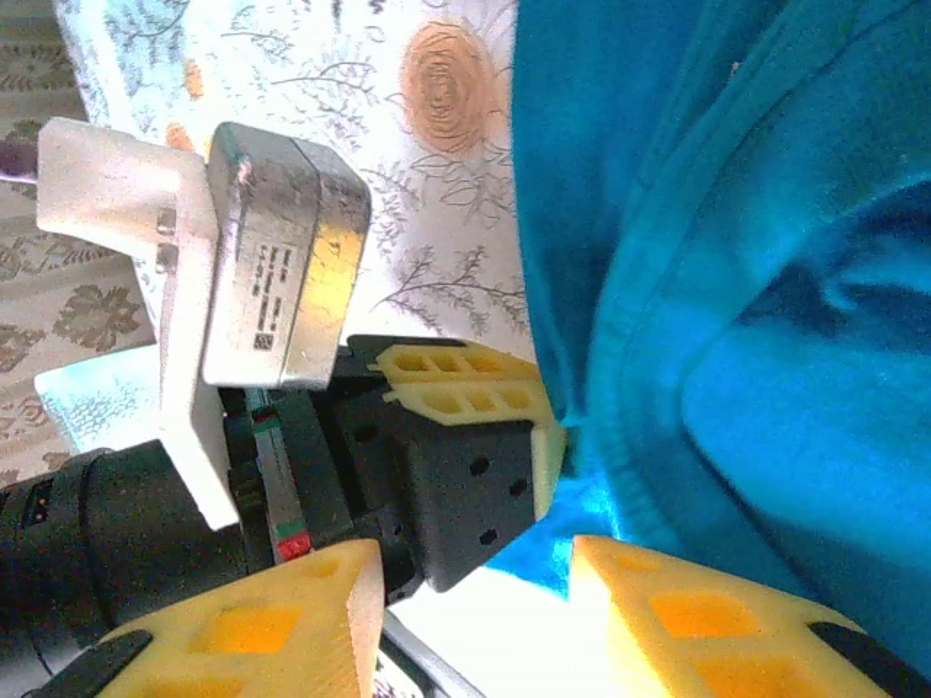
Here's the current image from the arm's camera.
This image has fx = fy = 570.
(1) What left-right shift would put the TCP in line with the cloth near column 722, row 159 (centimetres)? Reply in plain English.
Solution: Centering the tool tip on the cloth near column 722, row 159 calls for a sideways translation of 5 centimetres to the right.
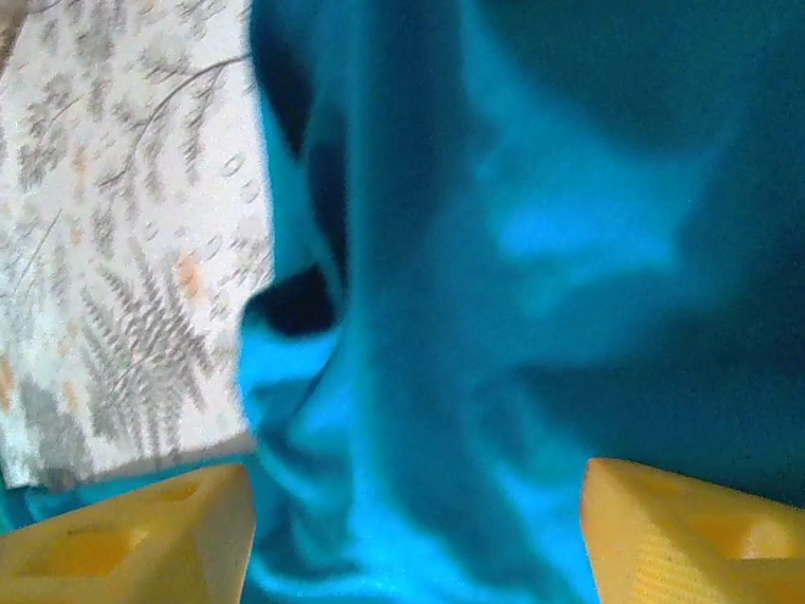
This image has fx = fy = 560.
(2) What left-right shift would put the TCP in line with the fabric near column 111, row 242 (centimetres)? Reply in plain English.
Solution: Centering the tool tip on the fabric near column 111, row 242 calls for a sideways translation of 13 centimetres to the left.
